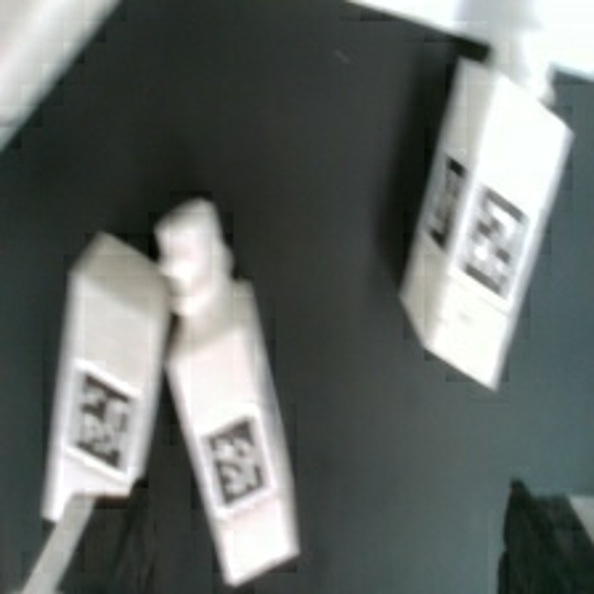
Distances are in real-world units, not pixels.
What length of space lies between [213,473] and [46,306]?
0.085 meters

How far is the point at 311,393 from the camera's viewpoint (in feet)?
0.665

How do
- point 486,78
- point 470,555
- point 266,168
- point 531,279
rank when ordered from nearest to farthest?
point 486,78
point 266,168
point 531,279
point 470,555

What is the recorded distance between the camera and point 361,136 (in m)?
0.180

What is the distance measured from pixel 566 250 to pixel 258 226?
145 mm

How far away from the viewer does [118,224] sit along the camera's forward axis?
7.05 inches

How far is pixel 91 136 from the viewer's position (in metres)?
0.171

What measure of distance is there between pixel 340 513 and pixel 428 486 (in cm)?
4.6

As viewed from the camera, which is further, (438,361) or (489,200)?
(438,361)

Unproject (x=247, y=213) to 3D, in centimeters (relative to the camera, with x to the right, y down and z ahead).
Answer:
(-2.3, -1.9, 18.2)

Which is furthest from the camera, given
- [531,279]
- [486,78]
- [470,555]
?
[470,555]

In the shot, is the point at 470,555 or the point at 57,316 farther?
the point at 470,555

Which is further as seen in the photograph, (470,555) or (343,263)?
(470,555)

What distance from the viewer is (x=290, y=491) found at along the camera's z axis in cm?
21.3

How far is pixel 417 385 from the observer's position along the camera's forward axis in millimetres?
207

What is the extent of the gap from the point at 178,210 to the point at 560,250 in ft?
0.577

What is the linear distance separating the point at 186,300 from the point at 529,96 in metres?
0.135

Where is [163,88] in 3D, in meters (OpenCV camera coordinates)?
(-0.056, -0.046, 0.170)

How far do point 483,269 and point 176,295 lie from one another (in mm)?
122

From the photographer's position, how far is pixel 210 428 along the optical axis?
170 mm

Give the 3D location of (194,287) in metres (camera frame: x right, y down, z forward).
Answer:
(-0.042, -0.001, 0.167)

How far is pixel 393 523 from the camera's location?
0.222 metres

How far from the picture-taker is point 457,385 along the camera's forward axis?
0.208 meters
